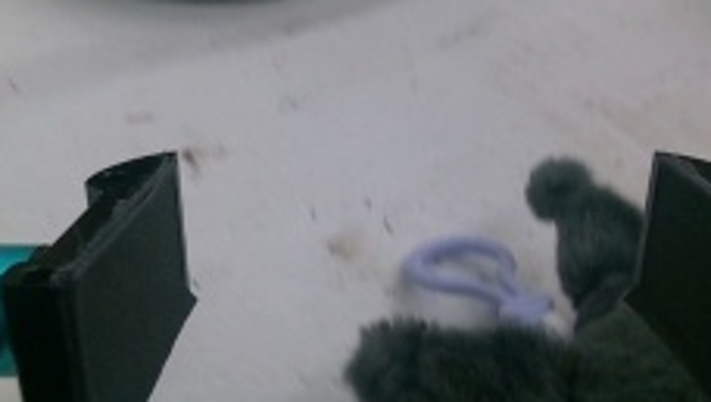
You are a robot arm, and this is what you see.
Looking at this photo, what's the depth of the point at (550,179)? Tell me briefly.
Approximately 16.7 cm.
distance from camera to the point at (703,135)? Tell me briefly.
Looks like 25.4 cm.
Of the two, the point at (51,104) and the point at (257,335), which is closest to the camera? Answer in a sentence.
It looks like the point at (257,335) is nearer.
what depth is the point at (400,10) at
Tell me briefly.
Roughly 27.1 cm.
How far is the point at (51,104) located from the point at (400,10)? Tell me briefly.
Straight line: 13.9 cm.
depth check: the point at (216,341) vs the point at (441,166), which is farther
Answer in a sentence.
That would be the point at (441,166).
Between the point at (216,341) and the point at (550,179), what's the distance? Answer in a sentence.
It comes to 8.9 cm.
